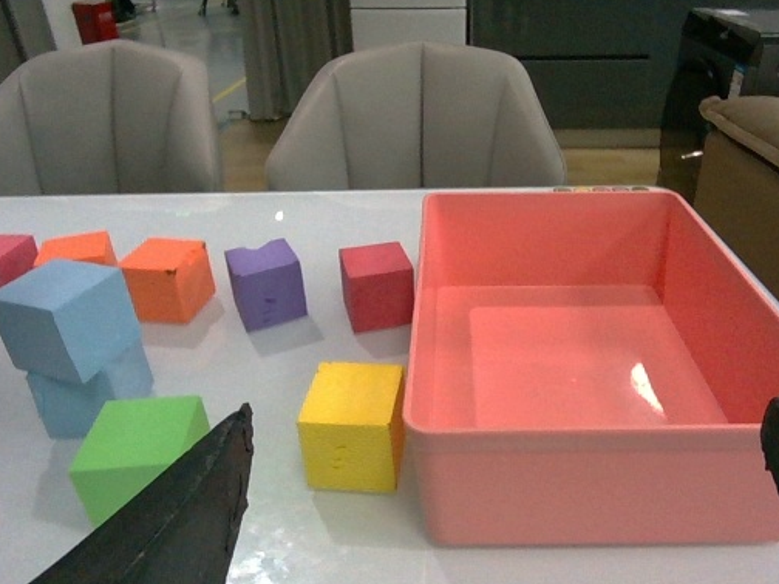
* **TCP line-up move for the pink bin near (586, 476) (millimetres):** right by 77 and down by 195
